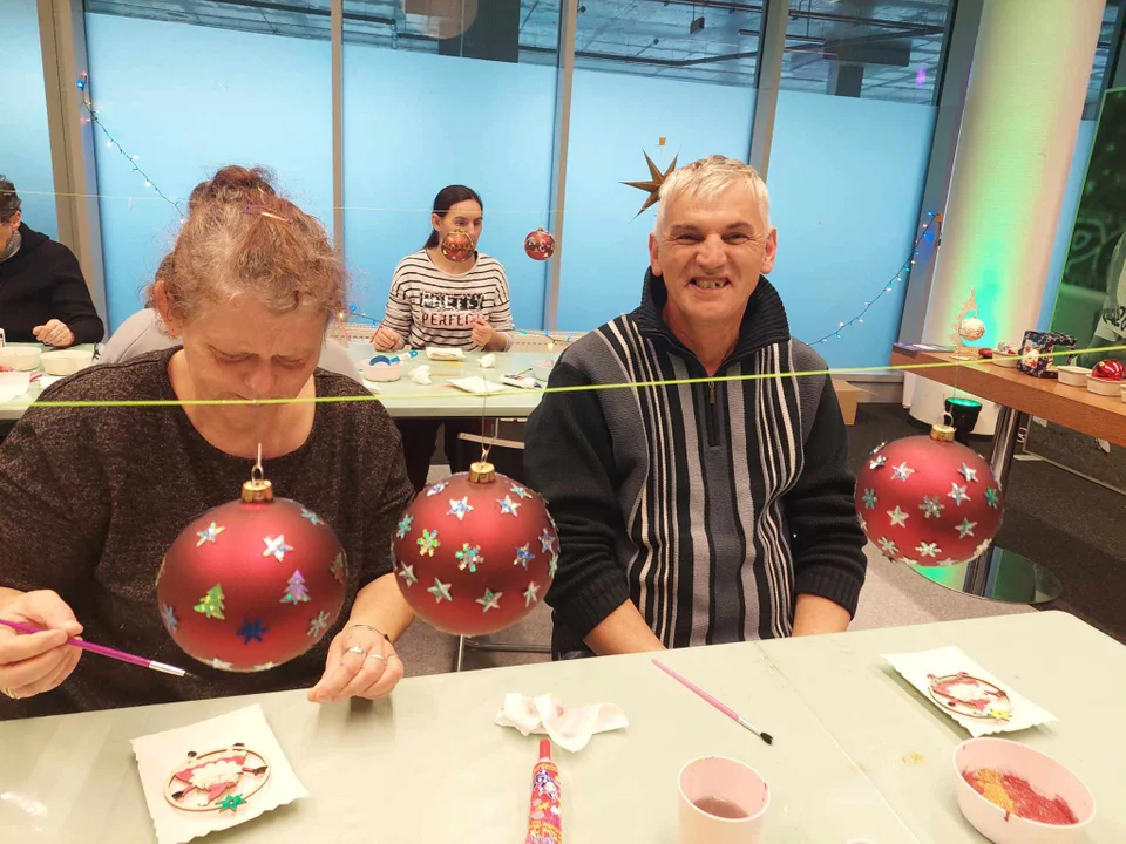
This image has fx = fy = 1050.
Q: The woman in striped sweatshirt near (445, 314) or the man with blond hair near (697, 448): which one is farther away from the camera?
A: The woman in striped sweatshirt is further.
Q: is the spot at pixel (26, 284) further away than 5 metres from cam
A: No.
